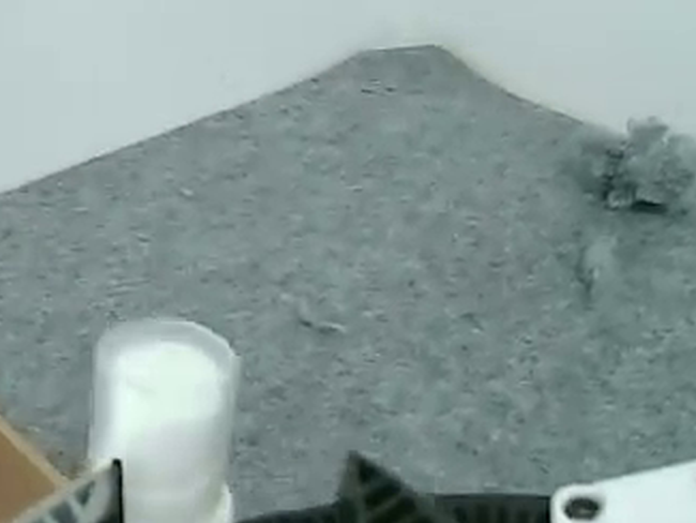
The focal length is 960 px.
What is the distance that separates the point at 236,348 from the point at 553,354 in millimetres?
159

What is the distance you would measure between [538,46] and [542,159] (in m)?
0.117

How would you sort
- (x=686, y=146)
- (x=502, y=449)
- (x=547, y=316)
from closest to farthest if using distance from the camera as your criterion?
(x=502, y=449) < (x=547, y=316) < (x=686, y=146)

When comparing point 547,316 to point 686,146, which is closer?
point 547,316

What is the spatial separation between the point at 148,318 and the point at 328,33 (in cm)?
35.8

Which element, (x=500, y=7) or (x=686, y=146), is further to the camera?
(x=500, y=7)

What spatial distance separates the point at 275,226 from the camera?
0.573 m

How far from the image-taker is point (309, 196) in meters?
0.607

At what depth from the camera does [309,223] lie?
1.903 feet

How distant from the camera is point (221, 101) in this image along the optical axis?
0.698 metres

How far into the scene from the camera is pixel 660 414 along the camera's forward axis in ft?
1.545

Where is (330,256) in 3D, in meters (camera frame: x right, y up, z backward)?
(-0.010, 0.003, -0.553)

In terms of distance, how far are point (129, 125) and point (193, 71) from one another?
0.062m

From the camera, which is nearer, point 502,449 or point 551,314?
point 502,449

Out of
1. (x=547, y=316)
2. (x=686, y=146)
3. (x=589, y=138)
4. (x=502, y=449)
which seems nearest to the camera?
(x=502, y=449)

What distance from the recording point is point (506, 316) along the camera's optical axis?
1.718 ft

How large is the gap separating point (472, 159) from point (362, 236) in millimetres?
136

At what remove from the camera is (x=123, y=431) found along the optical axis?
118mm

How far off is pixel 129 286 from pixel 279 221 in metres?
0.112

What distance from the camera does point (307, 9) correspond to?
73.2cm

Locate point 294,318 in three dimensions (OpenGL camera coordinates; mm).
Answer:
(-27, -29, -498)

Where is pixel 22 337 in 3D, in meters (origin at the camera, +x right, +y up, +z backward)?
(-0.159, -0.037, -0.457)

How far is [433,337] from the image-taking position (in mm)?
499
